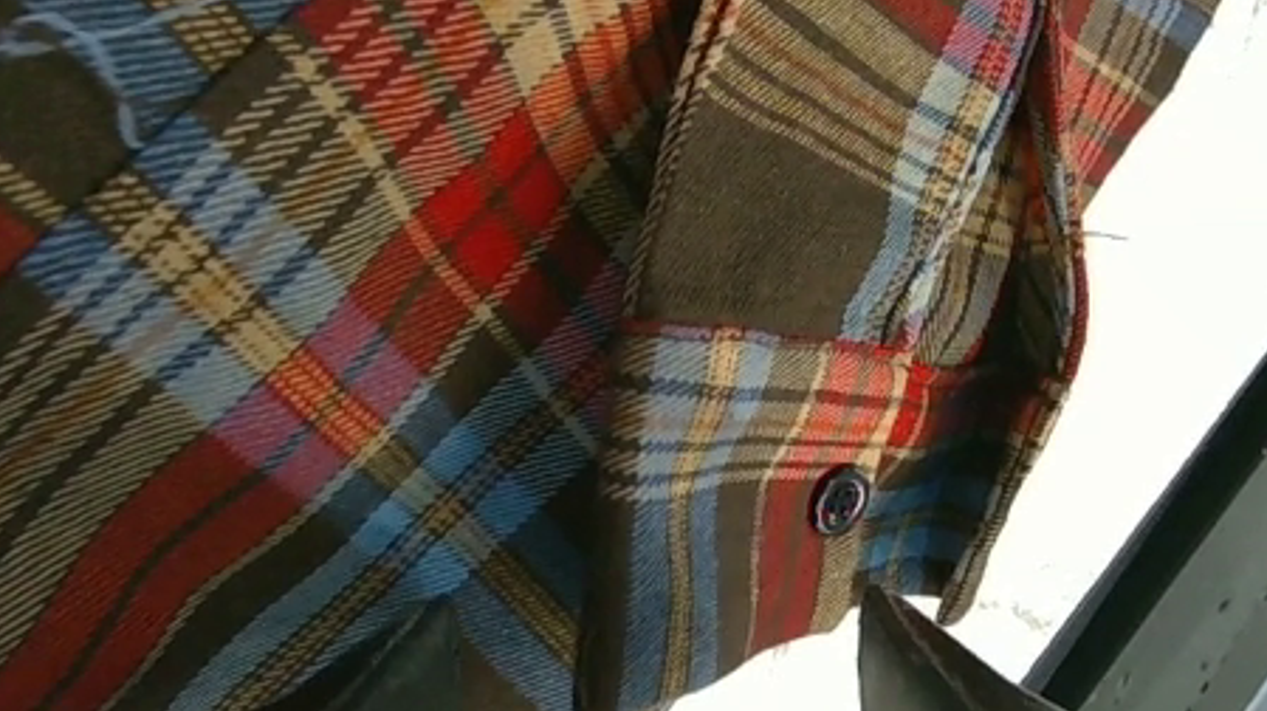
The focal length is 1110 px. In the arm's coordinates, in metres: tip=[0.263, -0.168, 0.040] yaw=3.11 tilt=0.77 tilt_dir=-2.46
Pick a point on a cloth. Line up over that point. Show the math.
Cloth: at (314, 218)
Spot straight below the gripper: (652, 621)
Offset right in the image ≈ -0.037 m
Offset up in the image ≈ 0.057 m
Image right, in the arm's axes = (cos(yaw), sin(yaw)) = (cos(3.11), sin(3.11)) = (-1.000, 0.032)
Image up, in the arm's axes = (-sin(yaw), cos(yaw)) = (-0.032, -1.000)
Move = offset right × image right + offset up × image up = -0.037 × (-1.000, 0.032) + 0.057 × (-0.032, -1.000) = (0.035, -0.058) m
Goal = tip + move = (0.263, -0.168) + (0.035, -0.058) = (0.298, -0.226) m
Length of the move = √(0.035² + (-0.058)²) = 0.068 m
Lined up before moving (within 0.02 m)? 0.068 ≥ 0.02, so no
